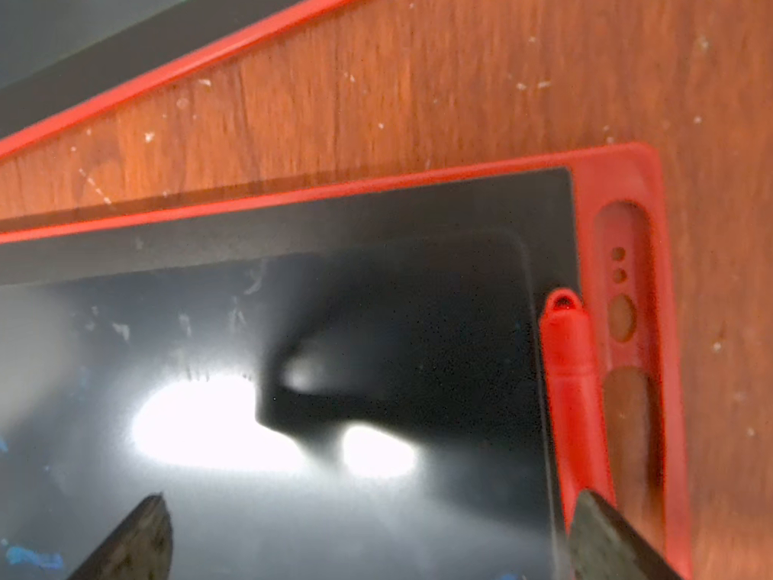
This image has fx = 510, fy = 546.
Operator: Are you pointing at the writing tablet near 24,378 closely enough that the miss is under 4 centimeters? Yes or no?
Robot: No
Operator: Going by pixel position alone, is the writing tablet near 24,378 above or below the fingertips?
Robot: Above
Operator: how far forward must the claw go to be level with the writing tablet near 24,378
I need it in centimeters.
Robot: 3.3 centimeters
